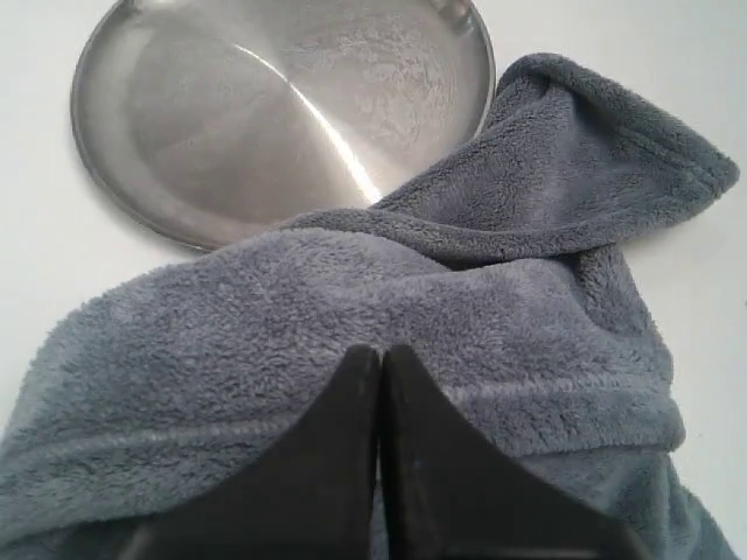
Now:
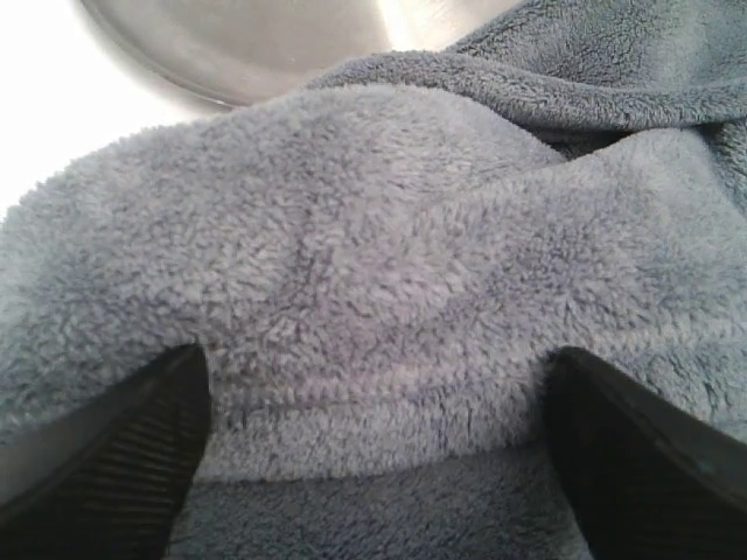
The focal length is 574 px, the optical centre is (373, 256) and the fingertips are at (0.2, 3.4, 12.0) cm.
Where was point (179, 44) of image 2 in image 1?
[166, 205]
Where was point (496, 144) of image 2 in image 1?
[404, 265]
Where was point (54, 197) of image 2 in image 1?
[93, 310]
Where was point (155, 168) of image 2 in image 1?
[163, 288]
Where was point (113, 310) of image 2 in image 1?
[123, 365]
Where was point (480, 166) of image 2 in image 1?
[389, 278]
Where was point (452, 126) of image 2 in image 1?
[370, 252]
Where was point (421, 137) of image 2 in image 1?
[344, 259]
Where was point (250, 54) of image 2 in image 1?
[224, 210]
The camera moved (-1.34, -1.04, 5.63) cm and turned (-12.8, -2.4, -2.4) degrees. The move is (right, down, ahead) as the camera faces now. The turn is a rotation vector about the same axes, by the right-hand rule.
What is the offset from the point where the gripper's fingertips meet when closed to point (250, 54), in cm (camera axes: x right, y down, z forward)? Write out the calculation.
In image 1: (224, 210)
Lens distortion: small
Without the rotation = (224, 210) rotated by (12.8, 2.4, 2.4) degrees = (248, 71)
Parallax in y = 71 - 54 = 17 px
Pixels from centre = 71 - 256 = -185 px
Depth = (focal length * move down - pixels from centre * move ahead) / parallax = (574 * (-1.04) - (-185) * 5.63) / 17 = (-596.96 - (-1041.55)) / 17 = 444.59 / 17 = 26.2 cm
Right of the camera = (x - centre x) * depth / focal length = (250 - 373) * 26.2 / 574 = -5.6 cm
Down from the camera = (y - centre y) * depth / focal length = (54 - 256) * 26.2 / 574 = -9.2 cm
From the fingertips = (right, down, depth) - fingertips = (-5.6, -9.2, 26.2) - (0.2, 3.4, 12.0) = (-5.8, -12.6, 14.2) cm
Between the fingers? no
